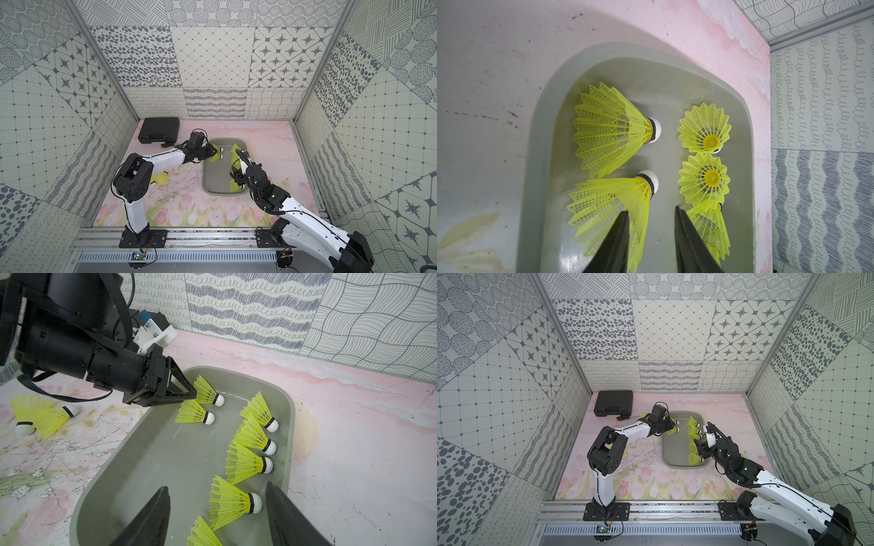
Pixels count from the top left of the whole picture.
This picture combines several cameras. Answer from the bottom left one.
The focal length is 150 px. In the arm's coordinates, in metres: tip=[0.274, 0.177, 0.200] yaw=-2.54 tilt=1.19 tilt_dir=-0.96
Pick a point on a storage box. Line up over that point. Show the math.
Storage box: pixel (291, 424)
Going straight down, the gripper lands at: (218, 524)
Gap right in the picture: about 0.127 m
Gap up in the picture: about 0.130 m
Picture right, in the arm's axes = (cos(yaw), sin(yaw)) = (cos(-2.54), sin(-2.54)) = (-0.824, -0.566)
Picture up, in the arm's axes = (-sin(yaw), cos(yaw)) = (0.566, -0.824)
Move = gap right * picture right + gap up * picture up = 0.127 * (-0.824, -0.566) + 0.130 * (0.566, -0.824) = (-0.031, -0.179) m
Goal = tip + move = (0.274, 0.177) + (-0.031, -0.179) = (0.243, -0.002) m
Length of the move = sqrt((-0.031)^2 + (-0.179)^2) = 0.182 m
Lined up before moving (within 0.02 m)? 0.182 >= 0.02, so no
